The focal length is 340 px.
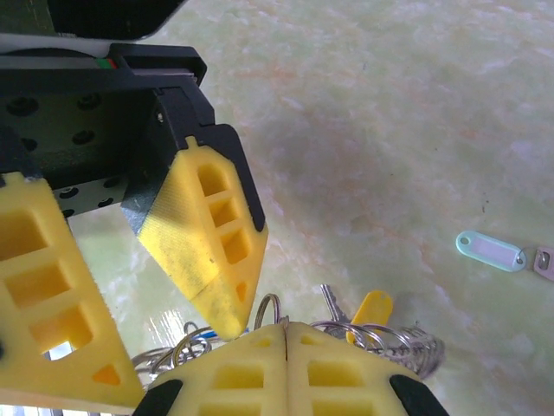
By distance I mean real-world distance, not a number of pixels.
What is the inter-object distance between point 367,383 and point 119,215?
0.339 m

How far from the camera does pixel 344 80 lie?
0.361 metres

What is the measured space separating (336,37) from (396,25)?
0.225 ft

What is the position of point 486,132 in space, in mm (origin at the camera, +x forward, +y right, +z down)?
(304, 189, -70)

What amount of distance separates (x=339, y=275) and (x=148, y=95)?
0.705ft

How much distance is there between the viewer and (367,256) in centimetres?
28.0

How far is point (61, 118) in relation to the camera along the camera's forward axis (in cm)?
9.3

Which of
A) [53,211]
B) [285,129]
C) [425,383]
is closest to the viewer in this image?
[53,211]

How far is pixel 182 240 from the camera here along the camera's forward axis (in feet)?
0.383

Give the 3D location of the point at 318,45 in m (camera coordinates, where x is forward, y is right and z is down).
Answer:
(0.391, 0.045, -0.190)

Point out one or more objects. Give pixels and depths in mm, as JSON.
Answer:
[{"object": "yellow tag", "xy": [372, 308], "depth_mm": 253}, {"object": "silvery key", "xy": [333, 303], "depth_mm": 270}, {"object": "pale-blue tag", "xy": [491, 250], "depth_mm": 261}]

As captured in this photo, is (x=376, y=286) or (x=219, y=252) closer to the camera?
(x=219, y=252)

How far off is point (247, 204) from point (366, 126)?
0.813 feet

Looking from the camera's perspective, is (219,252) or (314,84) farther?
(314,84)

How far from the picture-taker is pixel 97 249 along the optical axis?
0.335 metres

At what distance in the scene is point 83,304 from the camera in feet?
0.249

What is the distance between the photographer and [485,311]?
246 millimetres

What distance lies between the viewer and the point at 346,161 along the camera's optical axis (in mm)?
320
